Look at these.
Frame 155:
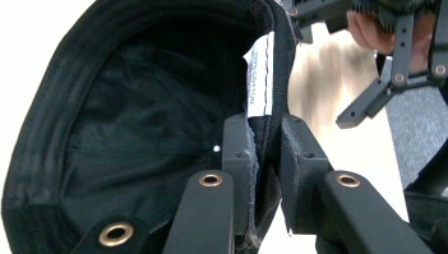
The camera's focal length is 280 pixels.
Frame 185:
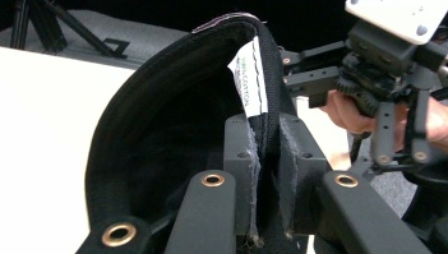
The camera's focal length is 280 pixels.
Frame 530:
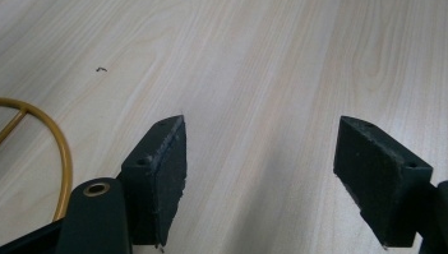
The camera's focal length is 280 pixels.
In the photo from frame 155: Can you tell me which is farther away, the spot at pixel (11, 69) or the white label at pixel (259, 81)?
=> The spot at pixel (11, 69).
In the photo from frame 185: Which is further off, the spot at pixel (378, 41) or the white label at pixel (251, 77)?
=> That would be the spot at pixel (378, 41).
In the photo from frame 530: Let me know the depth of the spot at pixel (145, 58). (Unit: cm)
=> That's 22 cm.
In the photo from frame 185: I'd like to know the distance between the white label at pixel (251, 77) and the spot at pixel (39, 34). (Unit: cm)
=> It's about 174 cm.
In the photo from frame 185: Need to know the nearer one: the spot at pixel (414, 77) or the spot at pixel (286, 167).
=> Closer: the spot at pixel (286, 167)
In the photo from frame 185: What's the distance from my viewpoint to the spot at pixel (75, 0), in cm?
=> About 152 cm.
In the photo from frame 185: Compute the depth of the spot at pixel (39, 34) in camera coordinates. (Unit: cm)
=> About 147 cm from the camera.
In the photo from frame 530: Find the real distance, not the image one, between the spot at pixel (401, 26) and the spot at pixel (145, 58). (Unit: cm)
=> 21 cm or so.
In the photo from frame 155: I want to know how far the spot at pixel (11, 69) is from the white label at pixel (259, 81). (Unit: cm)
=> I'd say 29 cm.
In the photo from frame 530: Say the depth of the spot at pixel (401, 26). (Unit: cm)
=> It's 22 cm away.
